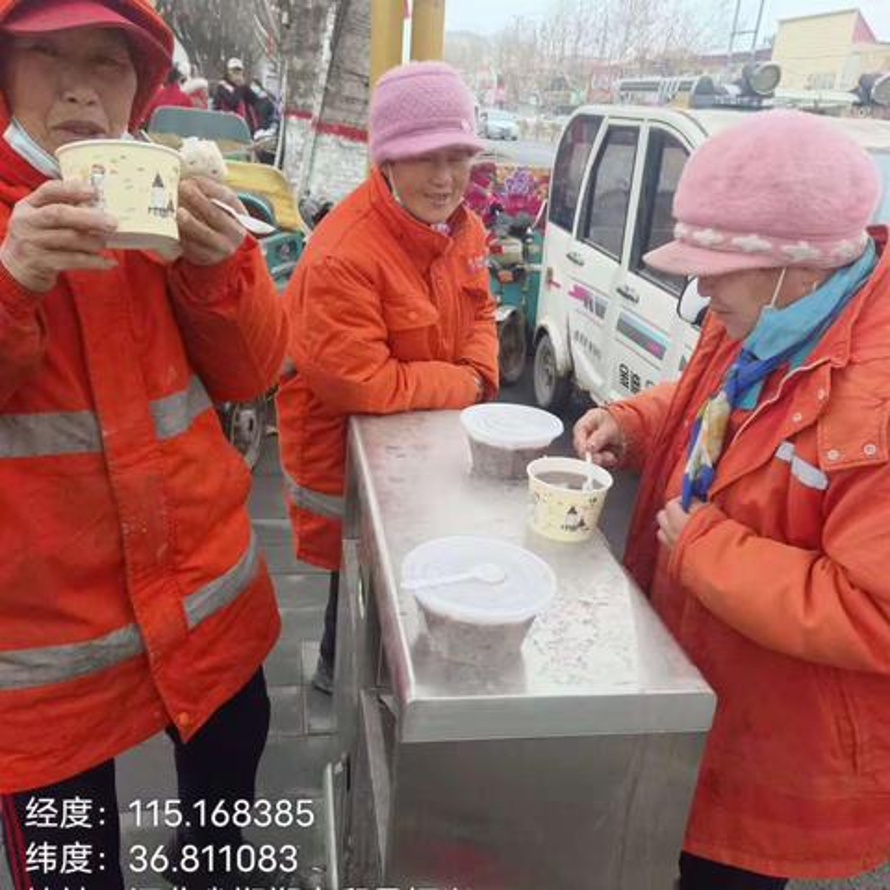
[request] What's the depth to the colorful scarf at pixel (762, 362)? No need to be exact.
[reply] 147 centimetres, roughly.
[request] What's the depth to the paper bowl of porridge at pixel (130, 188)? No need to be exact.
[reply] 135 centimetres, roughly.
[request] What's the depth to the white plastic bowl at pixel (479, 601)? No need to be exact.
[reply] 131 centimetres, roughly.
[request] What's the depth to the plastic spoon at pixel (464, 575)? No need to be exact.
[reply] 134 centimetres, roughly.
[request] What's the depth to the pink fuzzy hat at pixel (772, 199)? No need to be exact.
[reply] 140 centimetres, roughly.
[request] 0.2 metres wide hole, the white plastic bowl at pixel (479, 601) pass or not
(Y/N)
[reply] Y.
